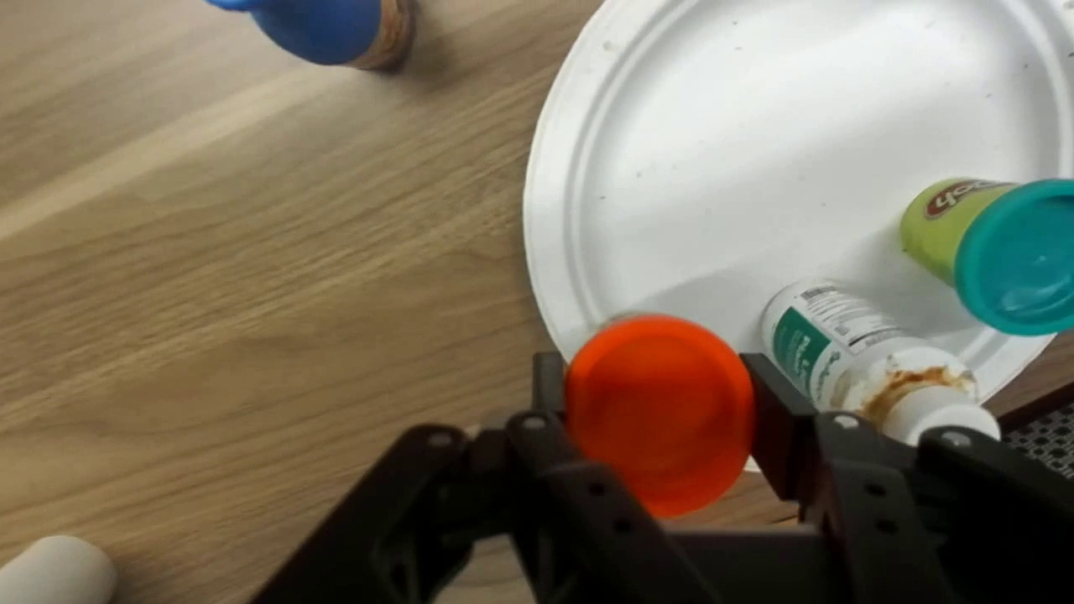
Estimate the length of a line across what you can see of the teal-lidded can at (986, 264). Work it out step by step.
True span ≈ 5.1 cm
Edges: (986, 180), (986, 324)
Span in pixels = 324 - 180 = 144 px
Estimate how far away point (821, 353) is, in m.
0.214
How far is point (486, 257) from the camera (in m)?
0.254
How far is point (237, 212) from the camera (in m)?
0.249
